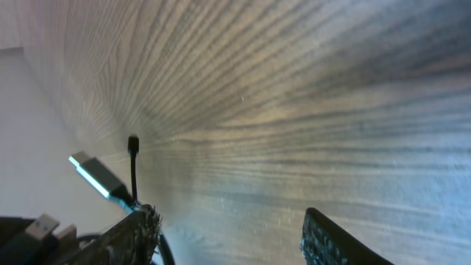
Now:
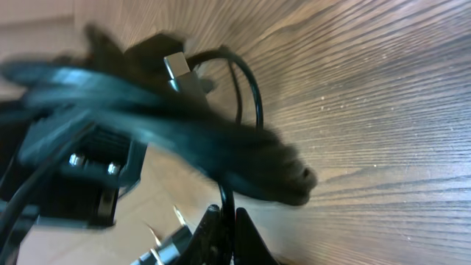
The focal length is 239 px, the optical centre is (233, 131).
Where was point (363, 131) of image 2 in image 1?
[252, 233]
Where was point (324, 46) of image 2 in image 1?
[215, 165]
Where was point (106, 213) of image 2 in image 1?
moved
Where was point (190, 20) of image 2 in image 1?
[119, 100]
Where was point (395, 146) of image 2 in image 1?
[273, 251]
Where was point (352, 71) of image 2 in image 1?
[236, 190]
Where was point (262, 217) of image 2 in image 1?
out of view
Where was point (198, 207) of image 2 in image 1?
hidden
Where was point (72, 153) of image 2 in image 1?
out of view
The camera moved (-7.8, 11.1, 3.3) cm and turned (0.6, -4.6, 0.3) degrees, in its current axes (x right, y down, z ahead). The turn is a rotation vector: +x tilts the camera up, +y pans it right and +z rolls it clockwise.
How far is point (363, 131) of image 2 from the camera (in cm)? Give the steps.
Match in image 1: (252, 233)
Lens distortion: small
Corrected for the turn = (252, 233) rotated by (-0.6, 4.6, -0.3) degrees = (272, 237)
Shift in y = 237 − 131 = 106 px
Pixels from centre = 237 − 131 = 106 px
Depth = (focal length × move down − pixels from centre × move ahead) ÷ shift = (239 × 11.1 − 106 × 3.3) ÷ 106 = (2652.9 − 349.8) ÷ 106 = 2303.1 ÷ 106 = 21.7 cm
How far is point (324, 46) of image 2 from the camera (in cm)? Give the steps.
Match in image 1: (215, 165)
Lens distortion: small
Corrected for the turn = (215, 165) rotated by (-0.6, 4.6, -0.3) degrees = (234, 168)
Shift in y = 168 − 46 = 122 px
Pixels from centre = 168 − 131 = 37 px
Depth = (focal length × move down − pixels from centre × move ahead) ÷ shift = (239 × 11.1 − 37 × 3.3) ÷ 122 = (2652.9 − 122.1) ÷ 122 = 2530.8 ÷ 122 = 20.7 cm
